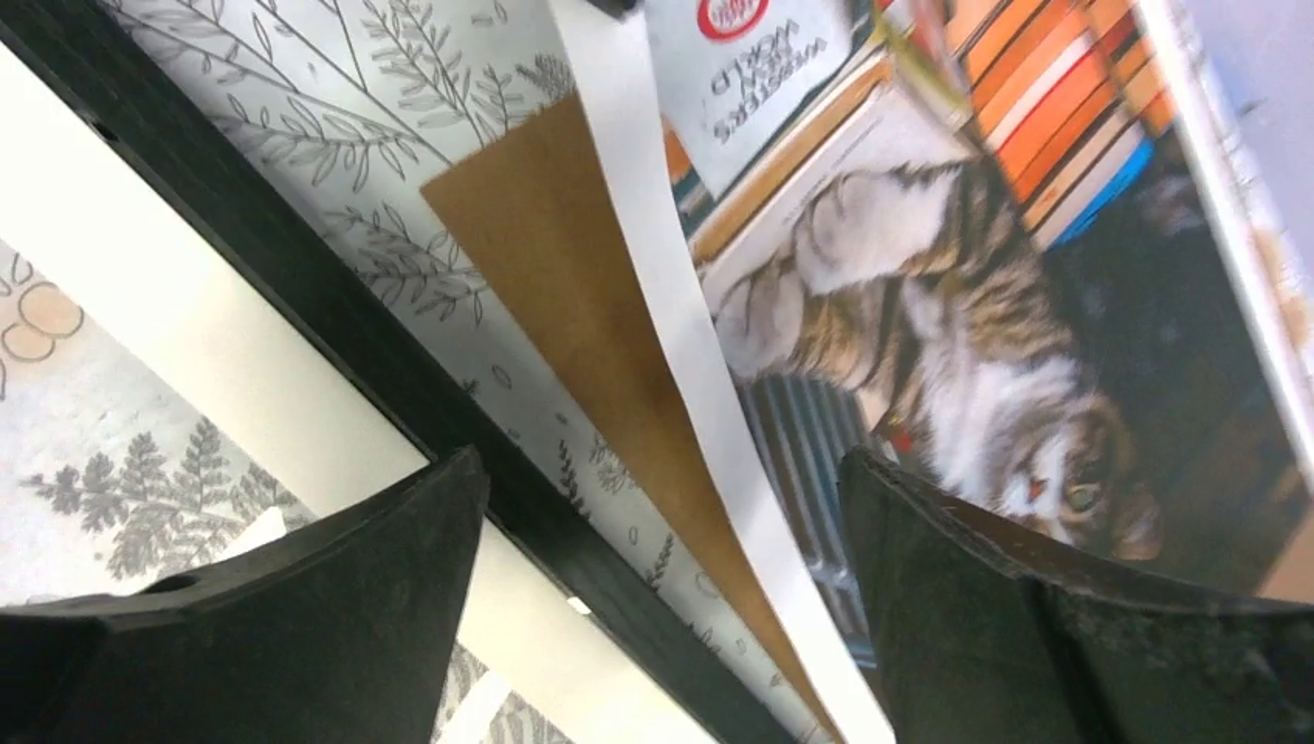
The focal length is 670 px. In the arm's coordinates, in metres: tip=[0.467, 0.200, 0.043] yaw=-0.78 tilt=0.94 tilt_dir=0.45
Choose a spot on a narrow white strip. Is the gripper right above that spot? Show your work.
Narrow white strip: at (718, 427)
Where the gripper would land: (602, 445)
Gap right in the image ~ 0.035 m
Gap up in the image ~ 0.004 m
Image right, in the arm's axes = (cos(yaw), sin(yaw)) = (cos(-0.78), sin(-0.78)) = (0.711, -0.703)
Image up, in the arm's axes = (-sin(yaw), cos(yaw)) = (0.703, 0.711)
Move = gap right * image right + gap up * image up = 0.035 * (0.711, -0.703) + 0.004 * (0.703, 0.711) = (0.028, -0.022) m
Goal = tip + move = (0.467, 0.200) + (0.028, -0.022) = (0.495, 0.178) m
Length of the move = sqrt(0.028**2 + (-0.022)**2) = 0.036 m
Lined up (within 0.02 m)? 0.036 >= 0.02, so no
